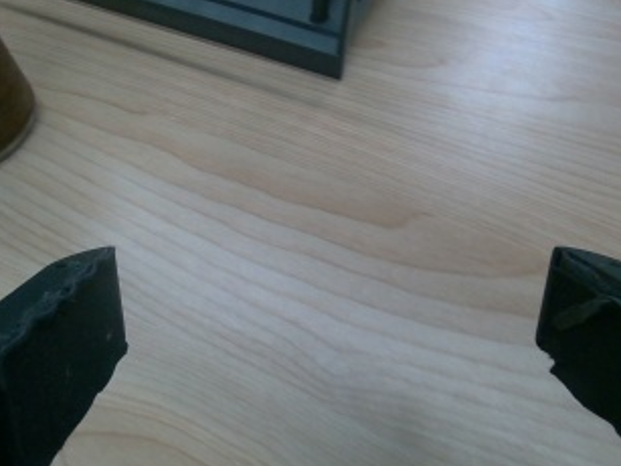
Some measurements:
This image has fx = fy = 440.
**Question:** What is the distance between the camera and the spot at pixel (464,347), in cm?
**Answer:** About 15.2 centimetres

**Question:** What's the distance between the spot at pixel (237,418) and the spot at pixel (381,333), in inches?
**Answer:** About 2.2 inches

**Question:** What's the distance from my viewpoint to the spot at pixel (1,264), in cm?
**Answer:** About 16.3 centimetres

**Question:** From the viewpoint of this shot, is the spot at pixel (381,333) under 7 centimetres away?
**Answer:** No

